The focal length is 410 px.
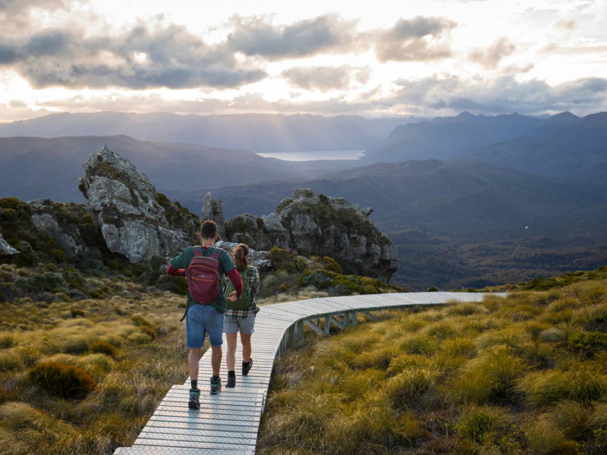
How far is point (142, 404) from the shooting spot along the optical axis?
7.97 metres

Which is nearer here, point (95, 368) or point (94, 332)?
point (95, 368)

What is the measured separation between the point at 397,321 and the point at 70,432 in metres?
10.2

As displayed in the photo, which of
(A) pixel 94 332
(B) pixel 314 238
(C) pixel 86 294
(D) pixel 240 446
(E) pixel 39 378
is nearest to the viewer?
(D) pixel 240 446

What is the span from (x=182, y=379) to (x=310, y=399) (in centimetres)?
339

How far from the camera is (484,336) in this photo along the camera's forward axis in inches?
393

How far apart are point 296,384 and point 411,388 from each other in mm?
2454

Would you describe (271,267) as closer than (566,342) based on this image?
No

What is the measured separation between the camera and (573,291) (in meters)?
15.3

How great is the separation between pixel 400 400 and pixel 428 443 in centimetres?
145

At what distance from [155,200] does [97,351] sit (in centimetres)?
2752

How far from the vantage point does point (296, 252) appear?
4635 centimetres

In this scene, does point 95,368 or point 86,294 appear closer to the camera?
point 95,368

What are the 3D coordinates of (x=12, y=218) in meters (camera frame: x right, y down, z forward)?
(-19.23, -0.57, 28.02)

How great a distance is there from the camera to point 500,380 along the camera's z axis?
779cm

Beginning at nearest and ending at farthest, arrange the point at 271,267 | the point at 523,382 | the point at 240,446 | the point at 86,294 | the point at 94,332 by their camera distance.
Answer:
the point at 240,446 → the point at 523,382 → the point at 94,332 → the point at 86,294 → the point at 271,267

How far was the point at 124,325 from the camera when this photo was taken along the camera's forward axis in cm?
1518

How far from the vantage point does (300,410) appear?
7.15 meters

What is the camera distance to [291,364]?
10345mm

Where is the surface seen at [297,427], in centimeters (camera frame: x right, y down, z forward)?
(-9, 326, 681)

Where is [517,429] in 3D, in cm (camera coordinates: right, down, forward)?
(324, 307, 623)

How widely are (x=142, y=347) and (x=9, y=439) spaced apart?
6567mm

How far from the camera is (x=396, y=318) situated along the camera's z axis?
51.9ft
